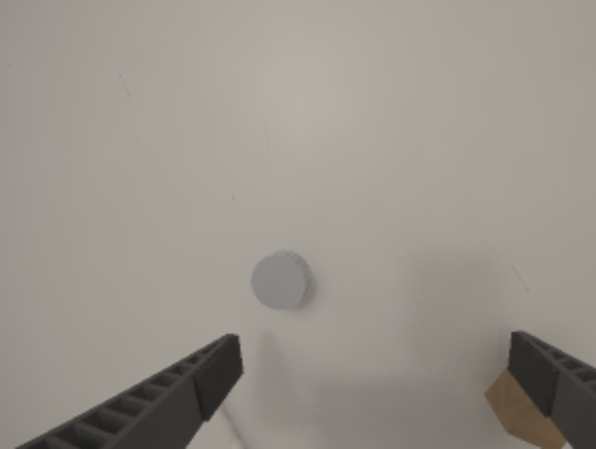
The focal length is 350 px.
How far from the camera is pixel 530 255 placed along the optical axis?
14.3 cm

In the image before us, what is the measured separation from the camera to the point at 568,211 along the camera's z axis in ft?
0.45

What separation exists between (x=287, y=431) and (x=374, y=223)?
126mm

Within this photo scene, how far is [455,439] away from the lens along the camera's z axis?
6.24 inches

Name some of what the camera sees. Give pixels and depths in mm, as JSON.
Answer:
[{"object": "cap", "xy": [281, 280], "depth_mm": 149}]

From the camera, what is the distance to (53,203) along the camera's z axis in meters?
0.19

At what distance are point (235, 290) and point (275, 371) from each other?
0.05 meters

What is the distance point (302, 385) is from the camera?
17.0 centimetres

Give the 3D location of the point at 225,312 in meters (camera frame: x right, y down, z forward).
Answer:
(-0.038, 0.044, 0.173)

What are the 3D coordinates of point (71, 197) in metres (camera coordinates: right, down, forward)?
(-0.141, -0.014, 0.187)

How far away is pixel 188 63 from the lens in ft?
0.54

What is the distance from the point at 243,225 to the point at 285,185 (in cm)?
2.8

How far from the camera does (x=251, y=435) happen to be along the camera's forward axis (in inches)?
7.08

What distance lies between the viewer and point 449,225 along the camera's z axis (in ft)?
0.49

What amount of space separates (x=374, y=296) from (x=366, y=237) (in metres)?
0.03
